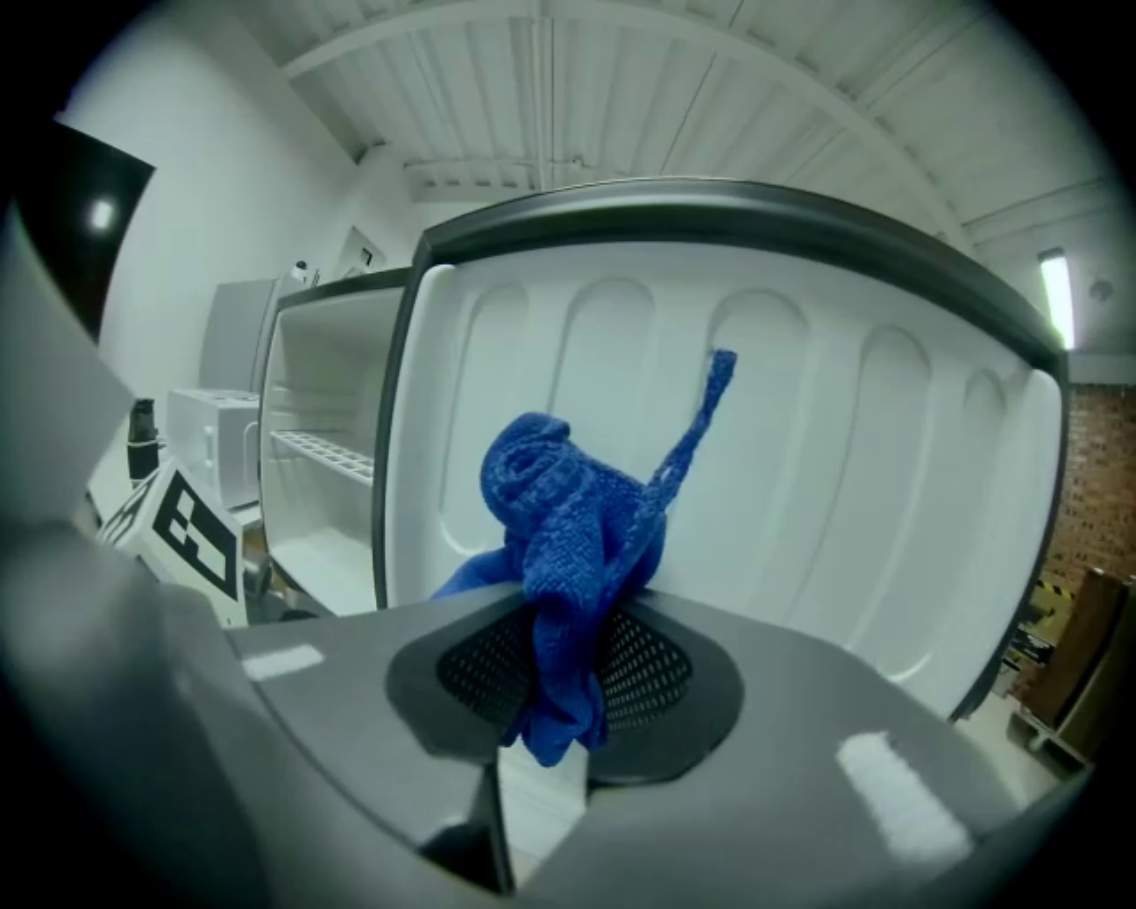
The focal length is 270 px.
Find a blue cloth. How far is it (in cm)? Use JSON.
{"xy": [586, 528], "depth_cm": 8.4}
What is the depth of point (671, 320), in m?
0.097
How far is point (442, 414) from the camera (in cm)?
14.0
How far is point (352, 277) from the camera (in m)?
0.220
